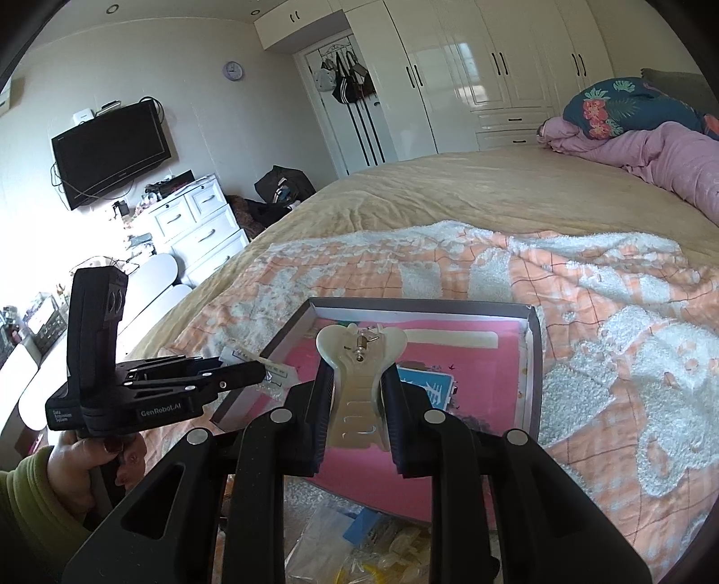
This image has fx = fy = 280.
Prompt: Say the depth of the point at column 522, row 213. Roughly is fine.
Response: 0.5m

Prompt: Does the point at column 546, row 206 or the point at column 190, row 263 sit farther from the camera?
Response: the point at column 190, row 263

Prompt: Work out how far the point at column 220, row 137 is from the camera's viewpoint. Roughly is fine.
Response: 1.7m

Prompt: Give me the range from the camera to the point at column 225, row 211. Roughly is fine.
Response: 1.5m

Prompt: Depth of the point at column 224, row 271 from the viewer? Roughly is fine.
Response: 0.8m

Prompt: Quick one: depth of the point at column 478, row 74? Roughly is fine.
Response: 1.6m

